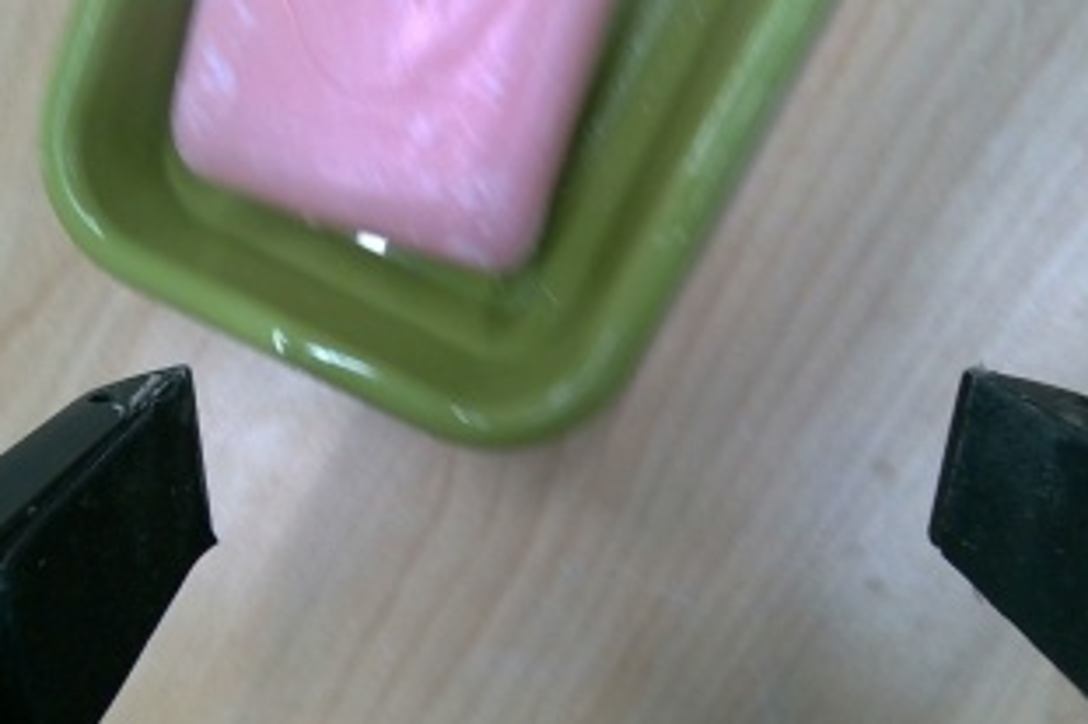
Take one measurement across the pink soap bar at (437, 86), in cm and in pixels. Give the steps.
Actual size ≈ 5.2 cm
Opposite edges: (193, 20), (571, 123)
Size in pixels = sqrt((571 - 193)^2 + (123 - 20)^2) = 392 px
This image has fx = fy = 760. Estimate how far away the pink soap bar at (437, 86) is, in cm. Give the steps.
Depth = focal length * actual size / size in pixels = 760 * 5.2 / 392 = 10.1 cm
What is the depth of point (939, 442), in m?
0.14
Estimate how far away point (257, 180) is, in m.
0.10
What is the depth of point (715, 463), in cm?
14.5
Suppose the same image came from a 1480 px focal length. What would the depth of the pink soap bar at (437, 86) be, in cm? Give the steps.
Depth = focal length * actual size / size in pixels = 1480 * 5.2 / 392 = 19.6 cm
